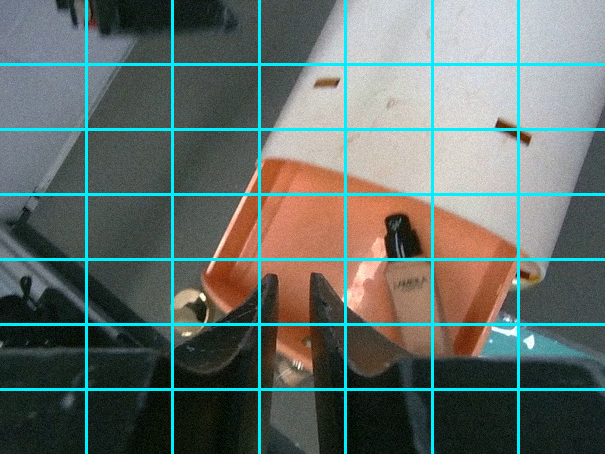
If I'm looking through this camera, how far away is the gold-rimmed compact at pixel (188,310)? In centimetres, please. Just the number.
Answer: 45.0
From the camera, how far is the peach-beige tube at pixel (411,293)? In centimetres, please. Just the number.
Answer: 23.5
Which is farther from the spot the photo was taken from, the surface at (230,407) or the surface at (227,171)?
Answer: surface at (227,171)
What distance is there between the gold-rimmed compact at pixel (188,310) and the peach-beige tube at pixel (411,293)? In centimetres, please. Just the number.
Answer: 30.5
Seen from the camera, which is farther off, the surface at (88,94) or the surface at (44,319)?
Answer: surface at (88,94)
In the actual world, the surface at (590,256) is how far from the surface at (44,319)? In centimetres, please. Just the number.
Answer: 69.1
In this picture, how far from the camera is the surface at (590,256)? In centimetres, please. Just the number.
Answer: 38.8
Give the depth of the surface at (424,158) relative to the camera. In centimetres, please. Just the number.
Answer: 20.1
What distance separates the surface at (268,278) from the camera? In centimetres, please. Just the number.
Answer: 13.2
